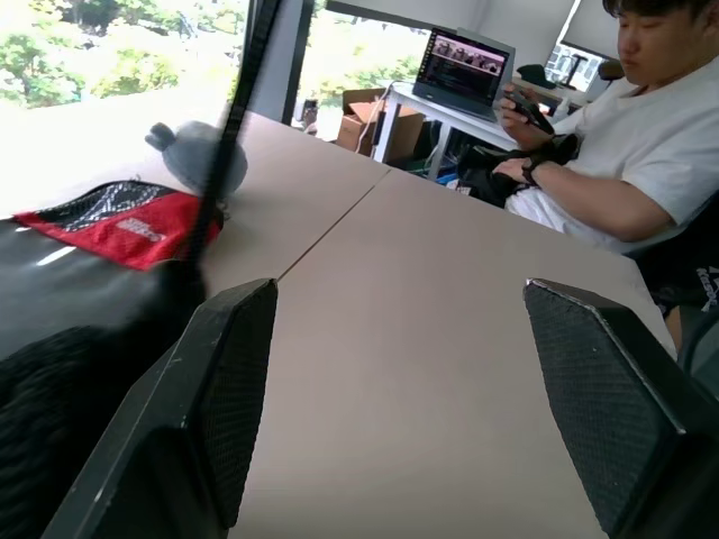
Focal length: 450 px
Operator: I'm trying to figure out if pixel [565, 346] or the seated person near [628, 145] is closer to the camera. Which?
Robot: pixel [565, 346]
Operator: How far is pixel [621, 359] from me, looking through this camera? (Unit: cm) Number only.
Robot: 6.7
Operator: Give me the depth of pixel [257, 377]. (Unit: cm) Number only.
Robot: 8.5
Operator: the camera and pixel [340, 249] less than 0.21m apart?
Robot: no
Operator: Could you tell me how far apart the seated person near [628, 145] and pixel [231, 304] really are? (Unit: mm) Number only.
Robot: 954
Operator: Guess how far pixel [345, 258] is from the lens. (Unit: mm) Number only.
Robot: 416
